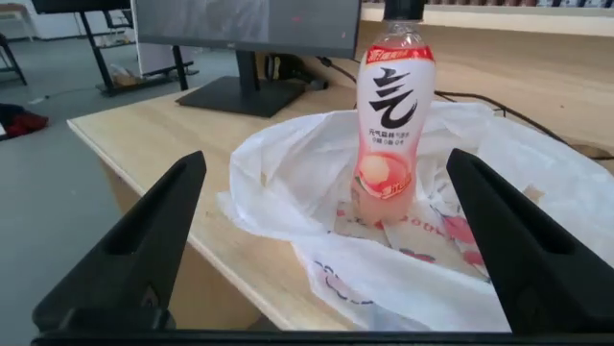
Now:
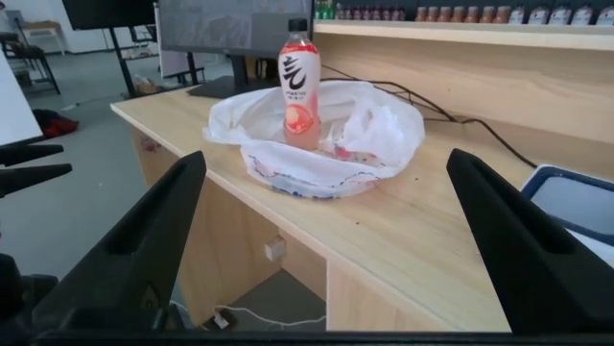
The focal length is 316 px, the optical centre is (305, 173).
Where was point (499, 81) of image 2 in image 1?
out of view
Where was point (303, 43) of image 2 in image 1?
[411, 43]
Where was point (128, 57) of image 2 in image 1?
[102, 45]
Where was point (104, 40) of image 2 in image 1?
[76, 25]
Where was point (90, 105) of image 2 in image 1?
[61, 98]
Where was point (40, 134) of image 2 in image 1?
[3, 132]
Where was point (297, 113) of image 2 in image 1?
[388, 167]
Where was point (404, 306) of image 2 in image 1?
out of view
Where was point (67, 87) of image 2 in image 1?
[35, 78]
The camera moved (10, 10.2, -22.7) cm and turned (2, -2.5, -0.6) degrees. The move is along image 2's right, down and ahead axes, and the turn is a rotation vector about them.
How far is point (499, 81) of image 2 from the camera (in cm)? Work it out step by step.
In image 1: out of view, so can't triangulate
Depth ≈ 59.5 cm
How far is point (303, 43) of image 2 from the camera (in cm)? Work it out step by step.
In image 1: (411, 43)
Lens distortion: small
Without the rotation = (411, 43) rotated by (-2, 2.5, 0.6) degrees = (426, 55)
Shift in x = 426 - 303 = 123 px
Pixels from centre = 426 - 305 = 121 px
Depth = (focal length * move right - pixels from centre * move ahead) / shift = (316 * 10 - 121 * (-22.7)) / 123 = (3160 - (-2746.7)) / 123 = 5906.7 / 123 = 48.0 cm
